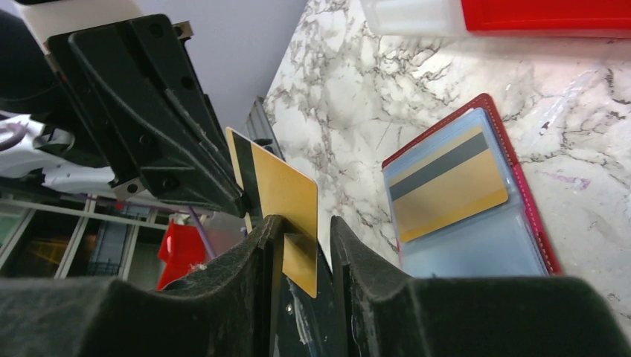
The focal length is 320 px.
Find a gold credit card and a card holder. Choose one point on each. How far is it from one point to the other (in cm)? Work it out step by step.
Gold credit card: at (450, 186), depth ≈ 21.6 cm
Card holder: at (469, 230), depth ≈ 19.8 cm
Difference in the image plane ≈ 2.8 cm
Depth difference = 21.6 - 19.8 = 1.8 cm
Straight-line distance = sqrt(difference in the image plane^2 + depth difference^2) = sqrt(2.8^2 + 1.8^2) = 3.3 cm
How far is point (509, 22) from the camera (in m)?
0.178
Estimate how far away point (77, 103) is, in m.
0.173
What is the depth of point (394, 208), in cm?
26.0
